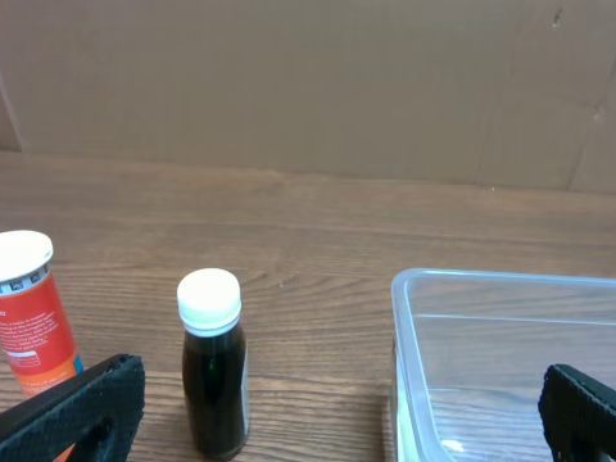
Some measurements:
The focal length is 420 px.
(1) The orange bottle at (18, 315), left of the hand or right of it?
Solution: left
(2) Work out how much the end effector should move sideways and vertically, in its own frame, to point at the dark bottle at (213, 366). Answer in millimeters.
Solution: 61 millimeters to the left, then 74 millimeters down
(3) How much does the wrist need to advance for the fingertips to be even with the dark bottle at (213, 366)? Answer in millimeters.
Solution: 81 millimeters
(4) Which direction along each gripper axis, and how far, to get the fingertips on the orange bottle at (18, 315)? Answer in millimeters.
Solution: 138 millimeters to the left, then 37 millimeters down, then 72 millimeters forward
